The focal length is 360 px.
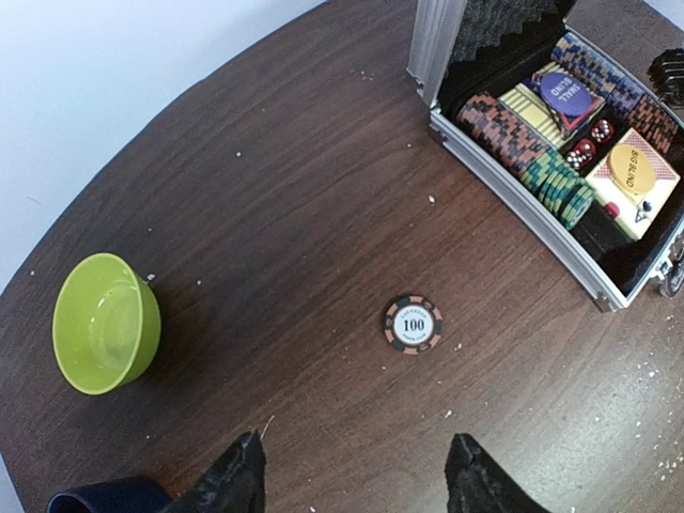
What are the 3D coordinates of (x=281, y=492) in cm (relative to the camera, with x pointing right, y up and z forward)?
(-5.2, -16.7, 22.8)

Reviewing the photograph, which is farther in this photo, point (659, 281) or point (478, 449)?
point (659, 281)

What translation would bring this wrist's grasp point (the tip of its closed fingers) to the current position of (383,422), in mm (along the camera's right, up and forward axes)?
(21, -55, 140)

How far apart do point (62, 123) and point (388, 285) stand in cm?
36.9

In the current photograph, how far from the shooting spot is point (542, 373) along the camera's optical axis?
0.737ft

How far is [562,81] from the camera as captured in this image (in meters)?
0.24

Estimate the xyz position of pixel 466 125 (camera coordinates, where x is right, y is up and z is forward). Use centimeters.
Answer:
(8.8, 10.8, 25.2)

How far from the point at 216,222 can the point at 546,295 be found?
274 mm

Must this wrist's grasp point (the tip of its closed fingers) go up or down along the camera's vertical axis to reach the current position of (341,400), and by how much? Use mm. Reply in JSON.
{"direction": "down", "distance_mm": 41}

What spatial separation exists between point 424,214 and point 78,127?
36.8cm

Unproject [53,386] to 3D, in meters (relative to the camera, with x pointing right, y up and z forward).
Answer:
(-0.317, -0.127, 0.279)

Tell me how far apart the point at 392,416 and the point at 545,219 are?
17.3cm

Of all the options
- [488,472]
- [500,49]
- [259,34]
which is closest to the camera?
[488,472]

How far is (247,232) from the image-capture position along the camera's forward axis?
28.9 centimetres

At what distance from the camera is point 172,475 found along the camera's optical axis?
9.47 inches

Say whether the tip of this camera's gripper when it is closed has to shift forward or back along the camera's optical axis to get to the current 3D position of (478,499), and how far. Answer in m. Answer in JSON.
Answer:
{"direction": "back", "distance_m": 0.027}

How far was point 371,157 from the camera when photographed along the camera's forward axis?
0.29m

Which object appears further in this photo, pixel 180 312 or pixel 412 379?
pixel 180 312

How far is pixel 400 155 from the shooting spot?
0.29 meters

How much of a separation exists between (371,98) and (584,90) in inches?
7.60

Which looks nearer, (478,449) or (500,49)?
(478,449)

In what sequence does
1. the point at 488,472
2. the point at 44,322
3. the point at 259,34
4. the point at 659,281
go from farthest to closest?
the point at 259,34 > the point at 44,322 > the point at 659,281 > the point at 488,472

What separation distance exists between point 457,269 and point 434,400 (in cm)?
9.5

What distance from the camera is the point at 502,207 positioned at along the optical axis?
262 mm

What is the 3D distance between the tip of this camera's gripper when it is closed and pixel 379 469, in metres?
0.16

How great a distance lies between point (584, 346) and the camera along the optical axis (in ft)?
0.73

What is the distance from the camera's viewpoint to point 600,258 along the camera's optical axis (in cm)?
23.3
